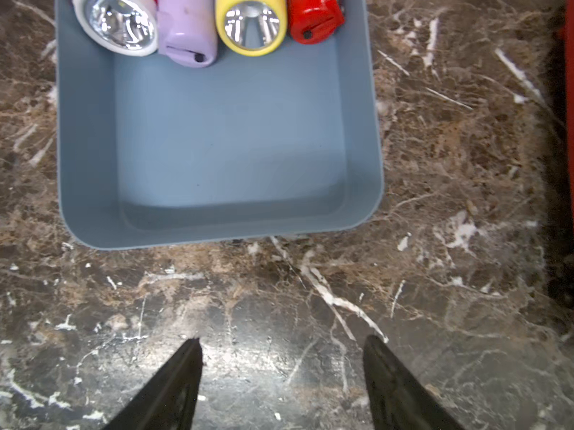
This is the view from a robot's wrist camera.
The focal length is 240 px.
<question>Estimate how far from the lens point (117, 342) is. Round it. Tell me briefly.</question>
<answer>17 cm, roughly.</answer>
<question>From this vantage point, how far off is point (225, 223)? Round it. Tell me briefly.</question>
<answer>Close to 18 cm.</answer>
<question>Is point (470, 154) more remote from the camera than point (357, 75)? (Y/N)</question>
<answer>Y</answer>
